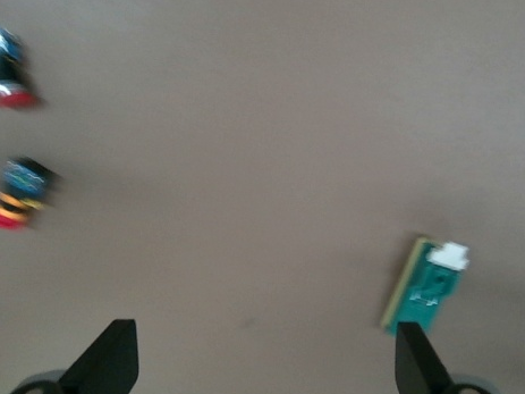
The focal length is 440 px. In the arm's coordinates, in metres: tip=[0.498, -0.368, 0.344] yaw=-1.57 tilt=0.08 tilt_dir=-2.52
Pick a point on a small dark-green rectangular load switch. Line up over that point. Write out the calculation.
Small dark-green rectangular load switch: pixel (425, 286)
Going straight down, the gripper lands at: (270, 186)
Gap right in the picture ~ 0.174 m
Gap up in the picture ~ -0.113 m
Picture right, in the arm's axes = (cos(yaw), sin(yaw)) = (cos(-1.57), sin(-1.57)) = (0.001, -1.000)
Picture up, in the arm's axes = (-sin(yaw), cos(yaw)) = (1.000, 0.001)
Move = gap right * picture right + gap up * picture up = 0.174 * (0.001, -1.000) + (-0.113) * (1.000, 0.001) = (-0.113, -0.174) m
Goal = tip + move = (0.498, -0.368) + (-0.113, -0.174) = (0.385, -0.542) m
Length of the move = sqrt((-0.113)**2 + (-0.174)**2) = 0.207 m
Lined up before moving (within 0.02 m)? 0.207 >= 0.02, so no
